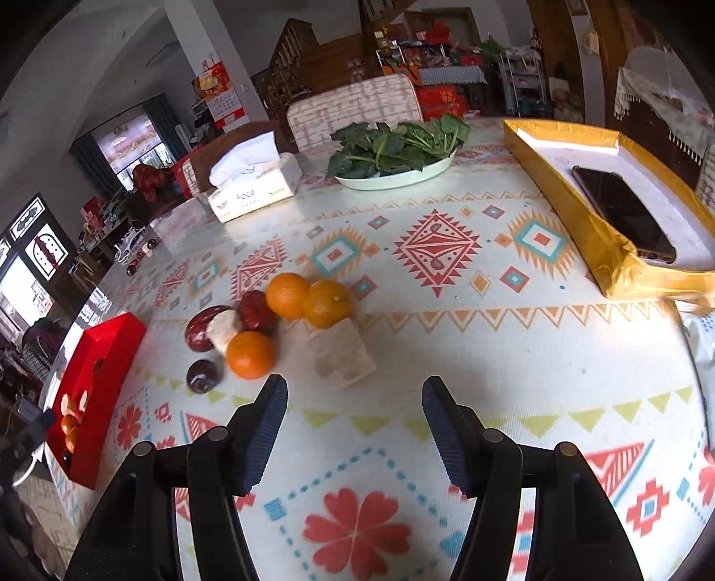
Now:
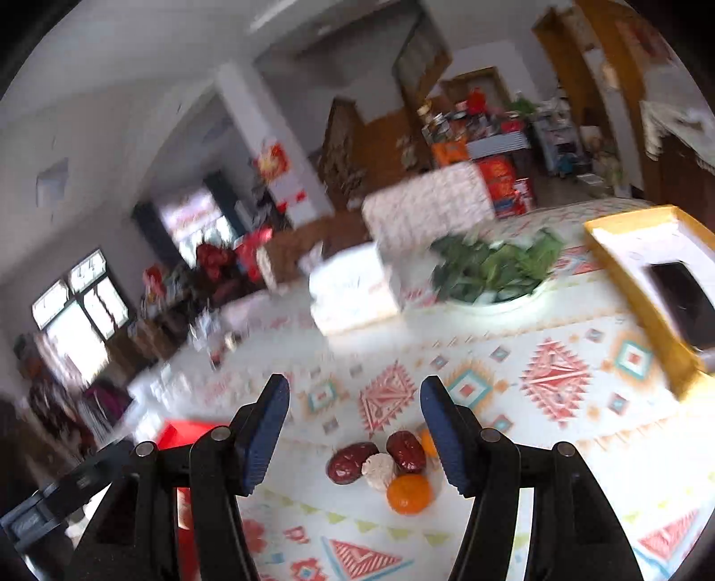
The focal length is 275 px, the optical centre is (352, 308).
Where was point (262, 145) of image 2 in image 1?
[204, 65]
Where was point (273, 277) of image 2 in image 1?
[198, 188]
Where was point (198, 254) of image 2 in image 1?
[135, 179]
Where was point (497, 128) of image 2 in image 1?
[455, 60]
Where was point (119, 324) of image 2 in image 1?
[59, 265]
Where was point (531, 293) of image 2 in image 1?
[422, 168]
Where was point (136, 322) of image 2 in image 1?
[77, 261]
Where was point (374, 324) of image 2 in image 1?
[267, 208]
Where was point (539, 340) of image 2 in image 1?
[425, 211]
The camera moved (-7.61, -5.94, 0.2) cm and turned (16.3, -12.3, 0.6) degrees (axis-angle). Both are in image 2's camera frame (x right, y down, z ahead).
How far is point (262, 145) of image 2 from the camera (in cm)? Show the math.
Same point in image 1: (204, 65)
Lens distortion: too large to triangulate
Depth by eye ~ 232.2 cm
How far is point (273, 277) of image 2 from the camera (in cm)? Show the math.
Same point in image 1: (198, 188)
Lens distortion: too large to triangulate
Depth by eye ~ 110.5 cm
